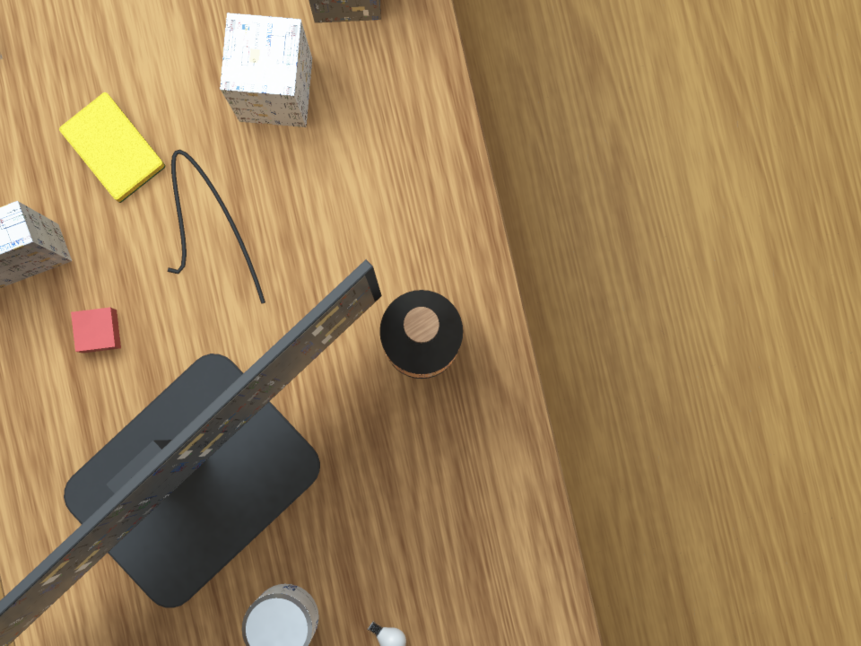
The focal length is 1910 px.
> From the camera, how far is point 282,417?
Approx. 1.91 m
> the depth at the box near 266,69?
Approx. 1.75 m
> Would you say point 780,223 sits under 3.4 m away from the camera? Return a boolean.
True
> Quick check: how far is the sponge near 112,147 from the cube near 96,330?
Approx. 0.18 m
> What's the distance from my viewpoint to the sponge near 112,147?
Approx. 1.91 m
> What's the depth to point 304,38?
Approx. 1.82 m
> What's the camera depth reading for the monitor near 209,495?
Approx. 1.91 m
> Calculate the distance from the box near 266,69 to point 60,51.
Approx. 0.30 m
